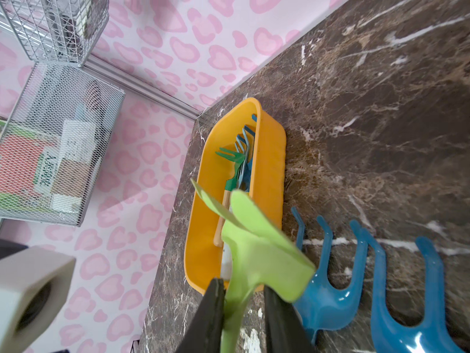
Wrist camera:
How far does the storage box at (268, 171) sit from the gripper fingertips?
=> The fingertips are 0.160 m from the storage box at (268, 171).
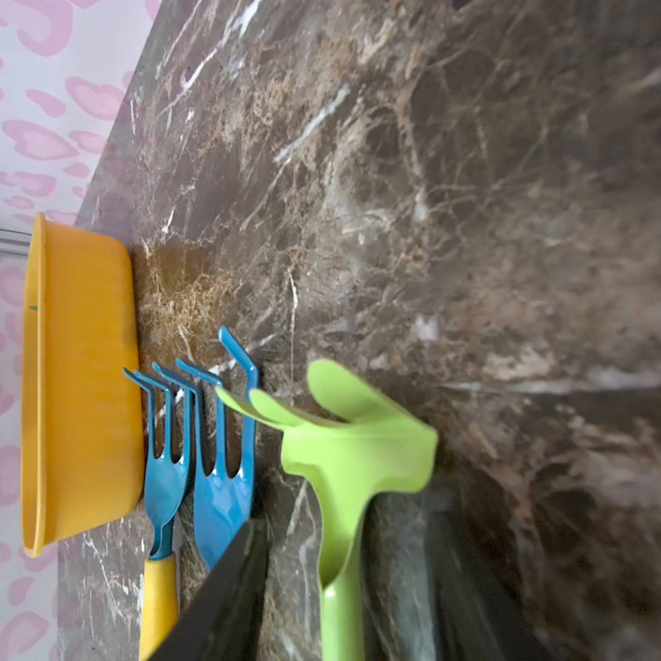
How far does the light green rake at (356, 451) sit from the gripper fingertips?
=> The fingertips are 0.029 m from the light green rake at (356, 451).
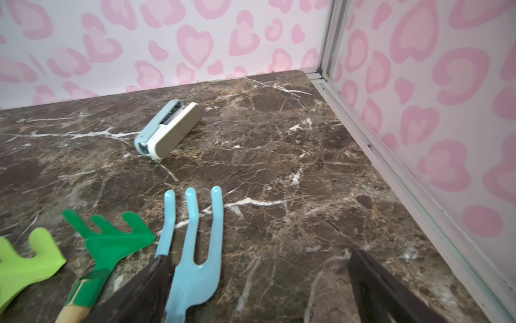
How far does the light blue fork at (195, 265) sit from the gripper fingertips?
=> The fingertips are 0.097 m from the light blue fork at (195, 265).
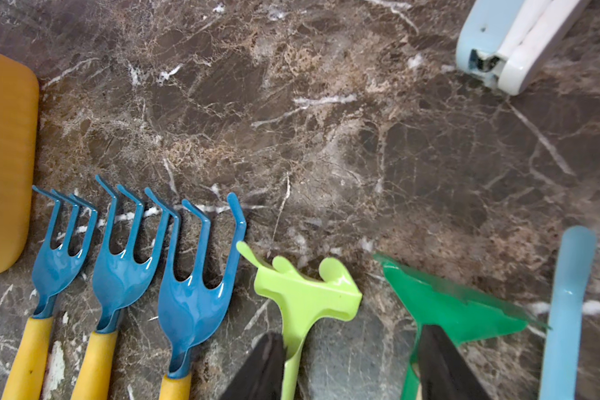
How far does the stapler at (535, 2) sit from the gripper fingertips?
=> The fingertips are 0.156 m from the stapler at (535, 2).
